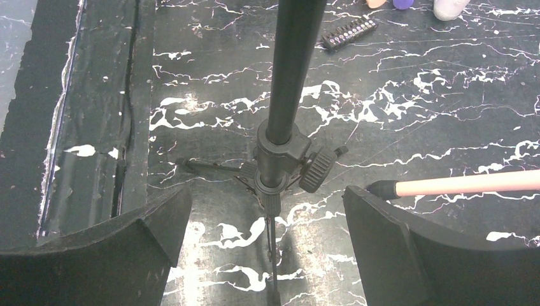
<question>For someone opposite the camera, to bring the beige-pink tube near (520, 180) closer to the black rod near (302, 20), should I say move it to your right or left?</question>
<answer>right</answer>
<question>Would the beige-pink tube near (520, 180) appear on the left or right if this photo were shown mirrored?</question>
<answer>left</answer>
